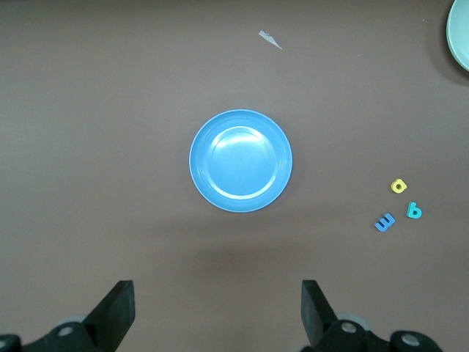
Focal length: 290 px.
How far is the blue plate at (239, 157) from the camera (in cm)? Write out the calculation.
Real span ≈ 19.7 cm
Edge pixels: (240, 109), (240, 212)
Apparent span = 212 - 109 = 103 px
Depth = focal length · real span / apparent span = 290 · 19.7 / 103 = 55.5 cm
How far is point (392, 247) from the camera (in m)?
0.577
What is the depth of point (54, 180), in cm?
57.9
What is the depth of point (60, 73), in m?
0.560
